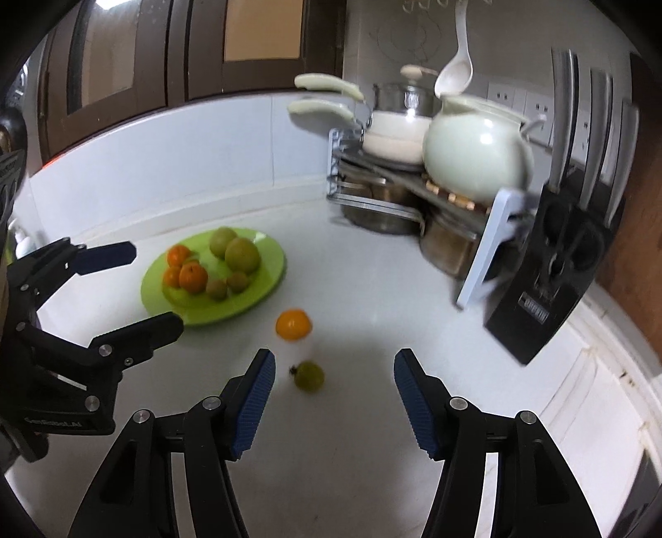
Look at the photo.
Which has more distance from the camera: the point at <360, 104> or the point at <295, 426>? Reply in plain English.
The point at <360, 104> is further away.
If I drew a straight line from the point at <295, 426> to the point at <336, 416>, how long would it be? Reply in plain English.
1.5 in or so.
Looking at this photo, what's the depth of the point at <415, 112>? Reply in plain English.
The depth is 13.3 in.
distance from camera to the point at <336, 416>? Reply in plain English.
8.2 in, roughly.
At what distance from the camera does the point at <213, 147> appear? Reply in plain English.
Around 16.3 in.
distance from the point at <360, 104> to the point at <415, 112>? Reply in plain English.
Just about 7.9 in.
